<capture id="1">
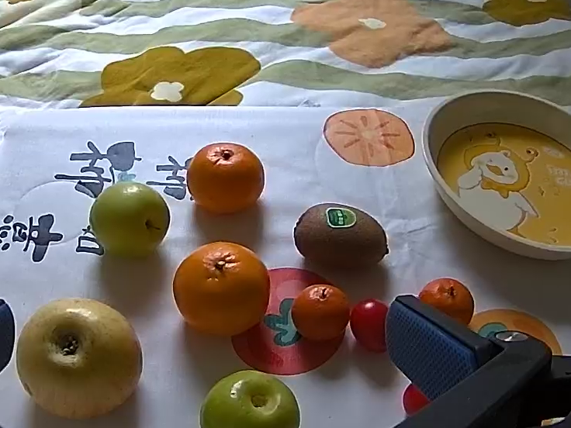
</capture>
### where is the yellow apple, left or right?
left

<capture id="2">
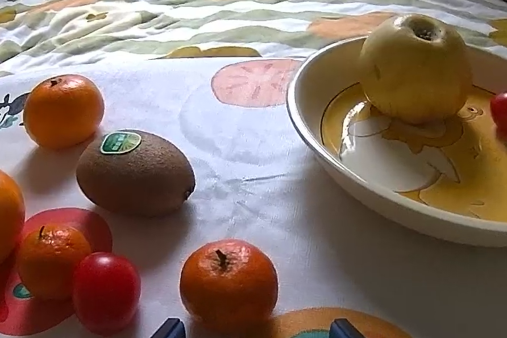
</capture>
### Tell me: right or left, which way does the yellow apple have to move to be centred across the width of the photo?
left

